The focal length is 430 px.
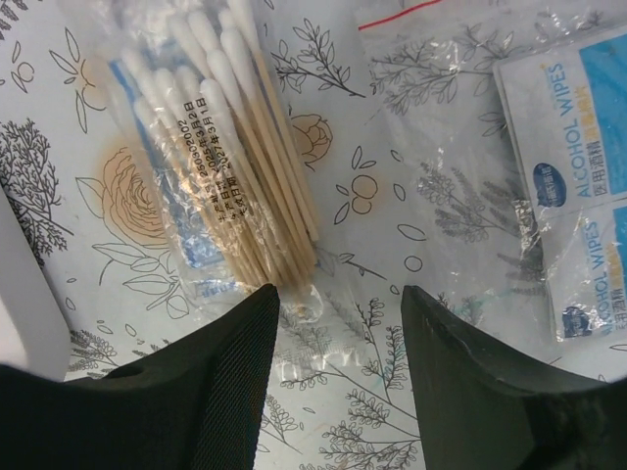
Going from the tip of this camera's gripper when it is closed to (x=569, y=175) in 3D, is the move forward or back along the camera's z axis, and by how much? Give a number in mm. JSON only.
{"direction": "back", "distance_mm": 23}

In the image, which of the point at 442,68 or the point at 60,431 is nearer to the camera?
the point at 60,431

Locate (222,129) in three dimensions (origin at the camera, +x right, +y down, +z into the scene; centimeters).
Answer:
(-2.7, -3.2, 13.1)

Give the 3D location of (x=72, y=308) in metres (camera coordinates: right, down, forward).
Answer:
(-0.092, 0.028, 0.167)

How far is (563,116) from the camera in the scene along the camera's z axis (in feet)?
0.41

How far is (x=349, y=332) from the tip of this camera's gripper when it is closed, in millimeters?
19

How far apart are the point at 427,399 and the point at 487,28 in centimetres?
11.1

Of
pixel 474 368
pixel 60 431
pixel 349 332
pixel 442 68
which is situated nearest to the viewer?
pixel 60 431

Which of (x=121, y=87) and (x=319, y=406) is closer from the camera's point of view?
(x=121, y=87)

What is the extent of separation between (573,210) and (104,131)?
157 millimetres

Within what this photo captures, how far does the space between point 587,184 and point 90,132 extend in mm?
164

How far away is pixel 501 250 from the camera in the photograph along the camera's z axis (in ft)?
0.47

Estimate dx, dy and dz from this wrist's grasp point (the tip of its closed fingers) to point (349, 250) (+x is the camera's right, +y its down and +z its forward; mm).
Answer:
(3, -15, 1)

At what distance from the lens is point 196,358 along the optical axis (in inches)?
3.22

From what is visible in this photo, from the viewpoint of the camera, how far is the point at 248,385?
4.04 inches

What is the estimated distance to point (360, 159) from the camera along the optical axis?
0.466 ft

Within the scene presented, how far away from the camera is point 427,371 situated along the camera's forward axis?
0.339 feet

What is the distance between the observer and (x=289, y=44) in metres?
0.14

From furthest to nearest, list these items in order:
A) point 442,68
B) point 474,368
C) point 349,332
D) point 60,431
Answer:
1. point 349,332
2. point 442,68
3. point 474,368
4. point 60,431

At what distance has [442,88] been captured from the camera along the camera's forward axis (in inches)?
5.27

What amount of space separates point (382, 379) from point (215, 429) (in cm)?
9.5

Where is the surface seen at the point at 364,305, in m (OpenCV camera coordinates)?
(0.019, 0.026, 0.154)

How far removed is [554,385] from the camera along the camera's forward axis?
0.06 metres

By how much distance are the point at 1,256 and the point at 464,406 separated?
15.4cm

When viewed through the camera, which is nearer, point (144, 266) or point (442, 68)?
point (442, 68)

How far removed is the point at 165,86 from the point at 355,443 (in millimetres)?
147

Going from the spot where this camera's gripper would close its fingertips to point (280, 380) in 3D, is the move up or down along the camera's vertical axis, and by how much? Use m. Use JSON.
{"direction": "down", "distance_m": 0.036}
